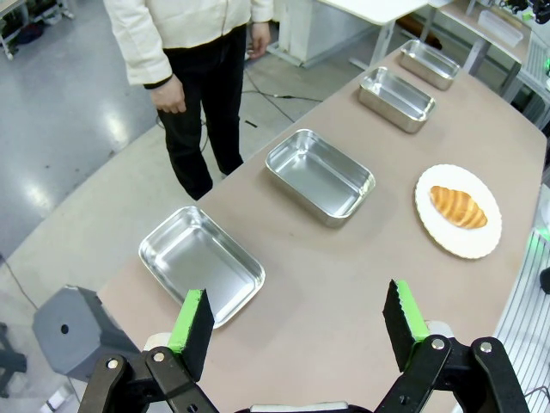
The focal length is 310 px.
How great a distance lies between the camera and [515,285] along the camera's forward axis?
0.638 metres

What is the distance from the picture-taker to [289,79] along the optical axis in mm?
2100

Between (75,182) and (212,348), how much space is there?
1.677m

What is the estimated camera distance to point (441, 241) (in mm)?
537

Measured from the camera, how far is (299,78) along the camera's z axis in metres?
2.110

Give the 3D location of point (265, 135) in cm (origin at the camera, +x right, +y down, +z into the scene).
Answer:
(-5.3, -45.4, 183.7)

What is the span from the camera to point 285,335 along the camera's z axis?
460mm

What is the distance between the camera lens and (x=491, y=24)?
132.0 cm

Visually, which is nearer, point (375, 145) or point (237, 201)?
point (237, 201)

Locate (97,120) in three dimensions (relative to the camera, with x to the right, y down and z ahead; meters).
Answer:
(-1.242, -0.637, 1.878)

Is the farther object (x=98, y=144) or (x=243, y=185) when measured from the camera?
(x=98, y=144)

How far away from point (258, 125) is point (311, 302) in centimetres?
155.3

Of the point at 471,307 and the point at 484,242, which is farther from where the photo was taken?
the point at 484,242

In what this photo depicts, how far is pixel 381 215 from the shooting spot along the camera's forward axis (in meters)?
0.573

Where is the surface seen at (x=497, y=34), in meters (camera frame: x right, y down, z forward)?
(1.365, -1.081, 1.335)

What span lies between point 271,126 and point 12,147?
2.007 metres

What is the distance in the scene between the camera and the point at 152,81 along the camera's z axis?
68.9cm

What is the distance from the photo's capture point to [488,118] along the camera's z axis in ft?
2.465

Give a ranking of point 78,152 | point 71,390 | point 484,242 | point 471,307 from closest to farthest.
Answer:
point 471,307 < point 484,242 < point 71,390 < point 78,152

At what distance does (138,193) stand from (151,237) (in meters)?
1.287

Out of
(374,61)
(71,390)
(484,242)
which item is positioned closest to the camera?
(484,242)

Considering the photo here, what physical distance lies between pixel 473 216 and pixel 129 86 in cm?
232.7

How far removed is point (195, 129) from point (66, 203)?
1.086 m
